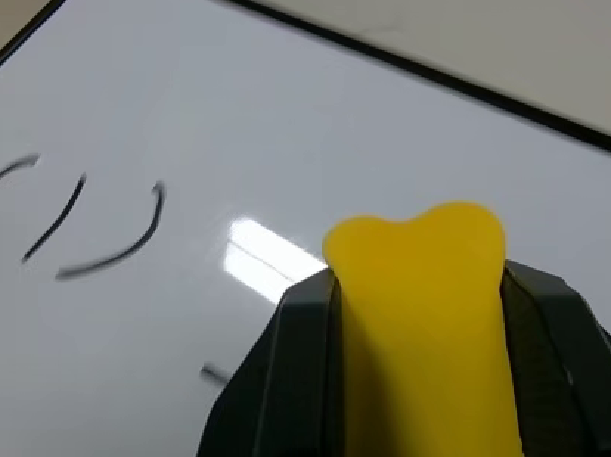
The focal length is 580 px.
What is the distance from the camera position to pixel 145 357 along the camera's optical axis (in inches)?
5.24

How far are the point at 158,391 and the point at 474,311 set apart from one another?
73 millimetres

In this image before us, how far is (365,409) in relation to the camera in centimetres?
8.9

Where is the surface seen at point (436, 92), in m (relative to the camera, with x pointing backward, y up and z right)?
(-0.138, 0.033, 0.032)

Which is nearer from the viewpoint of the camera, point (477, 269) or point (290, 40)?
point (477, 269)

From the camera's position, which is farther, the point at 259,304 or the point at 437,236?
the point at 259,304

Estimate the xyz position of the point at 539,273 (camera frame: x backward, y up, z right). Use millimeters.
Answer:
(-92, -7, 38)

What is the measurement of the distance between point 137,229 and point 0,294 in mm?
38

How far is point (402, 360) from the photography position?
9.0 centimetres

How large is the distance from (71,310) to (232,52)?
7.8 cm

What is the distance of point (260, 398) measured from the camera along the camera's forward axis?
0.070m

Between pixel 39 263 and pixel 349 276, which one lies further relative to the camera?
pixel 39 263

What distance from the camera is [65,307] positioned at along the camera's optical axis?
144 mm

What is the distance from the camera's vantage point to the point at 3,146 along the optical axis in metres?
0.173

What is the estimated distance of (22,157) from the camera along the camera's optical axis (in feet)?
0.555

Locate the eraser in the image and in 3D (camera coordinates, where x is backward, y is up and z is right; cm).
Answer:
(421, 325), at (-9.2, -1.5, 1.9)

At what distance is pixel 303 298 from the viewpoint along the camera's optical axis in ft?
0.288

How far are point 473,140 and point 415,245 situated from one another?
4.5 cm
